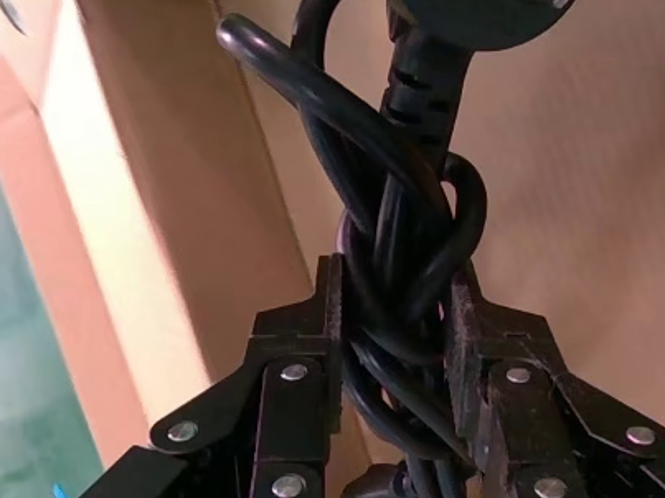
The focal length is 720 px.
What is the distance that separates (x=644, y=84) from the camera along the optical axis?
17.2 centimetres

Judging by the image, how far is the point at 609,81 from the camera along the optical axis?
0.583 ft

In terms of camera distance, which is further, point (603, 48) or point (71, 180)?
point (71, 180)

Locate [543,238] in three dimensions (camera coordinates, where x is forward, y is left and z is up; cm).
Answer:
(20.0, -6.0, 0.3)

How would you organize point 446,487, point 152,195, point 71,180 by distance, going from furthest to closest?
point 71,180, point 152,195, point 446,487

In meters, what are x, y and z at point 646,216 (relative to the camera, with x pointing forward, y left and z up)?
(0.180, -0.080, 0.008)

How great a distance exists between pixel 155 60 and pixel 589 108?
13.9 centimetres

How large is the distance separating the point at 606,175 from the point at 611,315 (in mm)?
39

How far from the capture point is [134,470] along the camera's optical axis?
0.10m

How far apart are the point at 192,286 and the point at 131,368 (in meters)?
0.17

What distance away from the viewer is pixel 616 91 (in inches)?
6.99

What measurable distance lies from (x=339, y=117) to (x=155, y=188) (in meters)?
0.11

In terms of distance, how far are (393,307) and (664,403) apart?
8.8 centimetres

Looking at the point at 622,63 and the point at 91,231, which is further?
the point at 91,231

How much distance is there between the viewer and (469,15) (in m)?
0.12

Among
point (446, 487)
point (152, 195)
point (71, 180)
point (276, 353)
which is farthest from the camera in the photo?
point (71, 180)

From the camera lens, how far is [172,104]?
0.24 m

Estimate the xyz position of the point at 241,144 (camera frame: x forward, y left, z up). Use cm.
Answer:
(25.4, 3.1, 3.6)

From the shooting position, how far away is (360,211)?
15.3 cm

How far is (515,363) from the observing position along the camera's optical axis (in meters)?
0.13

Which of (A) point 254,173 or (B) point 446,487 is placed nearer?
(B) point 446,487

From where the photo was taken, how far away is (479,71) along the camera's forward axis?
200 millimetres

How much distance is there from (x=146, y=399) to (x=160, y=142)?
193 mm
